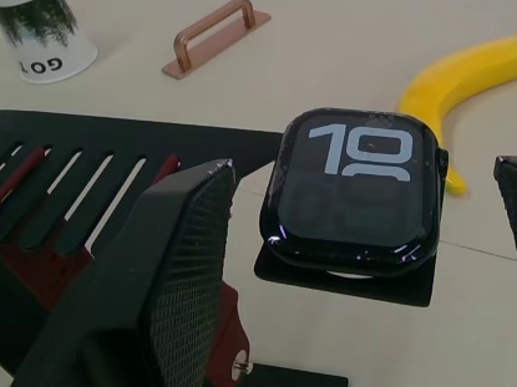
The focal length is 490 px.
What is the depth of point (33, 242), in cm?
12.7
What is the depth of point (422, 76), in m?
0.38
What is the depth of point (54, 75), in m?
0.48
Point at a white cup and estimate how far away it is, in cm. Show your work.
Pixel: (39, 23)
Edge pixels: (7, 39), (71, 10)
Size in the image = sqrt((71 - 7)^2 + (39 - 10)^2) = 70 px
Physical size ≈ 6.4 cm
Distance = focal length * physical size / size in the image = 490 * 6.4 / 70 = 44.8 cm
